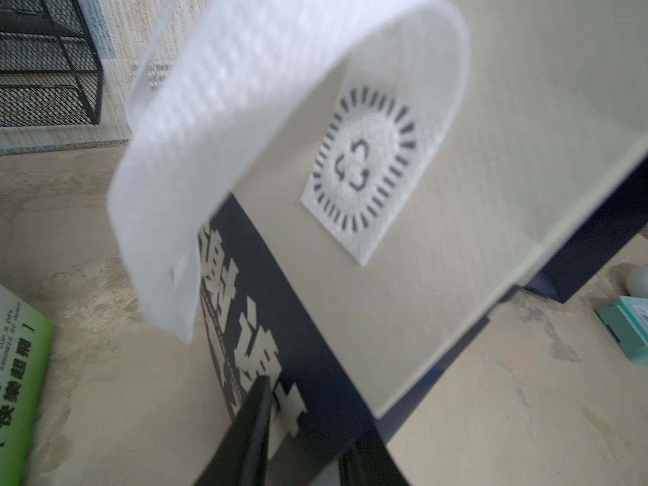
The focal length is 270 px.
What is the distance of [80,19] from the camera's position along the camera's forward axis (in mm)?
312

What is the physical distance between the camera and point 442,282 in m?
0.052

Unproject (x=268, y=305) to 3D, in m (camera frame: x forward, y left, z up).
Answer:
(0.090, 0.019, -0.019)

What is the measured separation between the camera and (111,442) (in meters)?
0.190

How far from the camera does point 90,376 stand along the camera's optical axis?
0.212 metres

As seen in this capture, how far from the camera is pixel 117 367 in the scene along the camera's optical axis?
22.0 centimetres

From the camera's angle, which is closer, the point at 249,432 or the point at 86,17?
the point at 249,432

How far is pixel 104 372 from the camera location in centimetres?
21.6

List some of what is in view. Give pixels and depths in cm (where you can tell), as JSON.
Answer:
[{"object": "white handle", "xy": [267, 126]}, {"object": "cream panel", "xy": [455, 219], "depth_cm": 5.0}]

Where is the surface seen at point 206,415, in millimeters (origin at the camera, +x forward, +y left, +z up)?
(211, 93, -127)

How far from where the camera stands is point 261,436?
7.3 centimetres

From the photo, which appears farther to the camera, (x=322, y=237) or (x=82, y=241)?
(x=82, y=241)

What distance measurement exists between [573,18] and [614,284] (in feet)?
1.621

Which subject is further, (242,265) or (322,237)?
(242,265)

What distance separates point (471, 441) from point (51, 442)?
31.9 centimetres

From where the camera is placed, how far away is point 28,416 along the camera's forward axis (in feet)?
0.583

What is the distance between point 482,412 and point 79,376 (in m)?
0.343

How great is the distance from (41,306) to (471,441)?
396 mm
